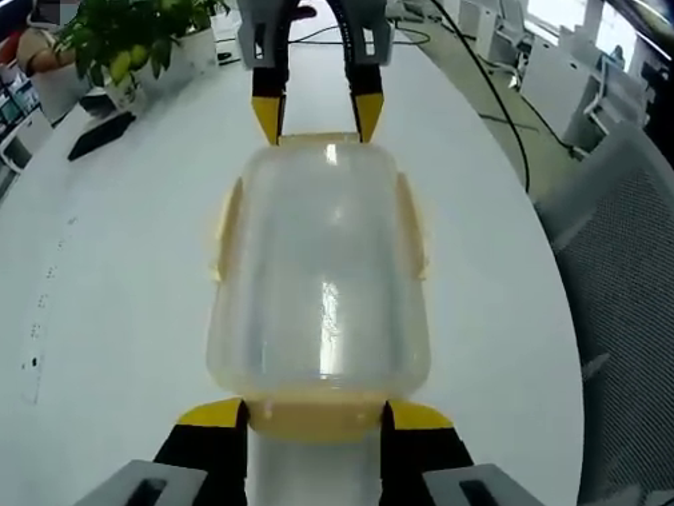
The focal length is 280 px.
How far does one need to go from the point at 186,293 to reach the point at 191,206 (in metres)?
0.102

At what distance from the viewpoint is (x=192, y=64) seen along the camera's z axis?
42.8 centimetres

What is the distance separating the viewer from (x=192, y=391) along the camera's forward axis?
0.567ft

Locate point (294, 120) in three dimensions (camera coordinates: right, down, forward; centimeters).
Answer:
(-5.4, -17.5, 34.1)

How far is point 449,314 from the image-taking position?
0.205 metres

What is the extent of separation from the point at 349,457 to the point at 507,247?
8.92 inches

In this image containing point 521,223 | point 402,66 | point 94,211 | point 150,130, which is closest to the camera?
point 521,223

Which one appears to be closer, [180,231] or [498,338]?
[498,338]

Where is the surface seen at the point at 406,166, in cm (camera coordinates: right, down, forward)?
(7.6, -9.4, 29.0)

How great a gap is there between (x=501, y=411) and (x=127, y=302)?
0.336 meters

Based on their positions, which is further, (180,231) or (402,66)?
(402,66)

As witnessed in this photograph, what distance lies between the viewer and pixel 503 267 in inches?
8.89

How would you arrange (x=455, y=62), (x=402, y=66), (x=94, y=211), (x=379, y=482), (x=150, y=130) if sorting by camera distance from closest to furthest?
(x=379, y=482), (x=94, y=211), (x=150, y=130), (x=402, y=66), (x=455, y=62)

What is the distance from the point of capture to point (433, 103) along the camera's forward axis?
0.372 m

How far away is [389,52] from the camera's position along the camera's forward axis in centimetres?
15.6

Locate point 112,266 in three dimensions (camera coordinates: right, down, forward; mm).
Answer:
(-238, 10, 231)

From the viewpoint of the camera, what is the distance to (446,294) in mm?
214

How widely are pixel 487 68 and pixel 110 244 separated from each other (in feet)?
12.284

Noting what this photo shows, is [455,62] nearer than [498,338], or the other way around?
[498,338]

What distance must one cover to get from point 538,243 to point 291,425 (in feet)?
0.920

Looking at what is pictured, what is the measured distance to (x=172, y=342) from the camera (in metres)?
0.193

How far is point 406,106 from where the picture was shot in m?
0.362

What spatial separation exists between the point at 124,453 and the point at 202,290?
0.166 m
